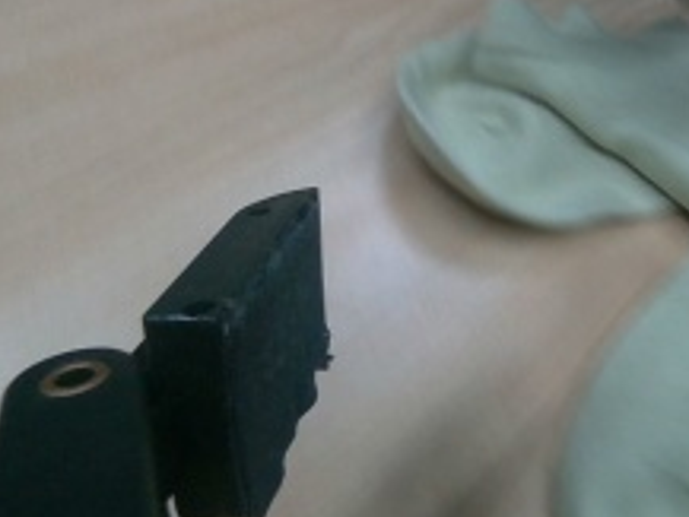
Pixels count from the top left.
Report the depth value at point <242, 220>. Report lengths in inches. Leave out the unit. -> 4
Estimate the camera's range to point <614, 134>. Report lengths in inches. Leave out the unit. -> 7
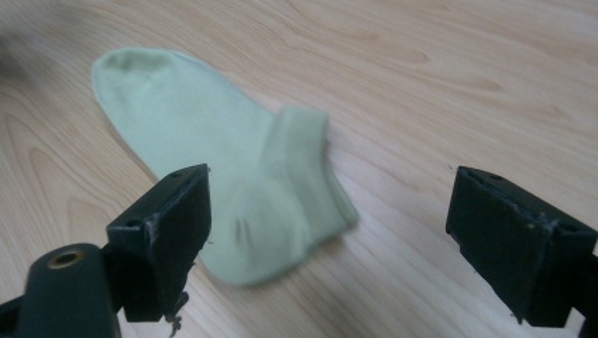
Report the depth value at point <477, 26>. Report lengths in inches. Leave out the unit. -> 9
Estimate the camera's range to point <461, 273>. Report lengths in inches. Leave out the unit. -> 5
